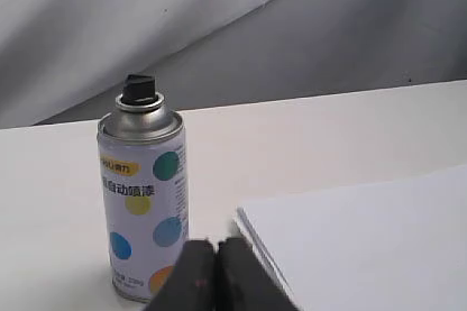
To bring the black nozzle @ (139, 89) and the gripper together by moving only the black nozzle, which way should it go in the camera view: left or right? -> right
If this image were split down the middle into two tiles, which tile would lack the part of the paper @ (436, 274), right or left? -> left
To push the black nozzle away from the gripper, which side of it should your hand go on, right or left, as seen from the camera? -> right
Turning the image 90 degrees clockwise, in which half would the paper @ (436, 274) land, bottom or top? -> bottom
